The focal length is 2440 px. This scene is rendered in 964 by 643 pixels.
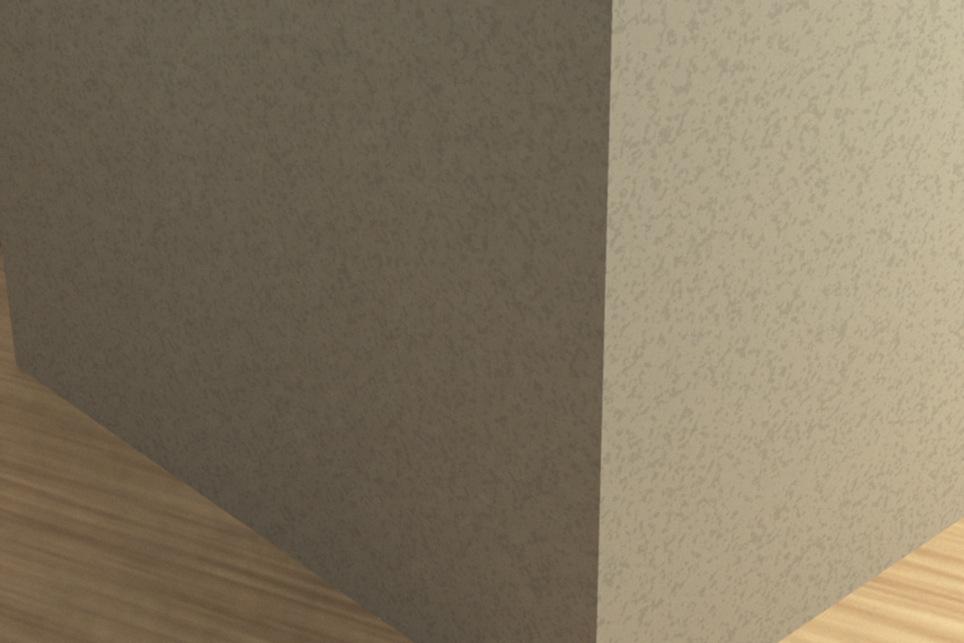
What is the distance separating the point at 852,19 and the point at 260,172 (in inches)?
6.33

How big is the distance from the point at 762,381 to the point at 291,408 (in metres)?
0.136

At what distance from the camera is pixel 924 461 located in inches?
26.90

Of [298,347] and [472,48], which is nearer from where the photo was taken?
[472,48]

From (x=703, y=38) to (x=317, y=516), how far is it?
0.207 meters

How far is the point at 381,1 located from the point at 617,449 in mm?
119

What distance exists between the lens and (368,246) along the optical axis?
2.004 feet

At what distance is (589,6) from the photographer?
1.694 ft

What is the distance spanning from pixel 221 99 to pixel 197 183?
0.109 ft

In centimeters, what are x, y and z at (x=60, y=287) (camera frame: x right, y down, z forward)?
(-12.8, -1.0, 74.2)

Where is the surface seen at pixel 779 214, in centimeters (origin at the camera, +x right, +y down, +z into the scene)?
(7.1, -2.6, 58.5)

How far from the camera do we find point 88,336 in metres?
0.740

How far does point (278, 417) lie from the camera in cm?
67.5

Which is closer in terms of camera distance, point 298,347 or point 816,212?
point 816,212

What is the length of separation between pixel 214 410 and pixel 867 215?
201 mm

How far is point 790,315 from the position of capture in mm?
606

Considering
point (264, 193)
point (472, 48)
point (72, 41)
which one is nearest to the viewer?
point (472, 48)

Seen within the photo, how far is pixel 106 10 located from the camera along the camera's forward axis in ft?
2.171

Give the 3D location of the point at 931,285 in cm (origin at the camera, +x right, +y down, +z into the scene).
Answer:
(11.9, -1.0, 64.8)

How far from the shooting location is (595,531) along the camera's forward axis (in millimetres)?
585

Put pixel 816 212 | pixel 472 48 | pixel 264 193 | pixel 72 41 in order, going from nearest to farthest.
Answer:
pixel 472 48 < pixel 816 212 < pixel 264 193 < pixel 72 41

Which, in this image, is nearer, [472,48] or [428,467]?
[472,48]

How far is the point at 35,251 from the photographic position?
745 mm
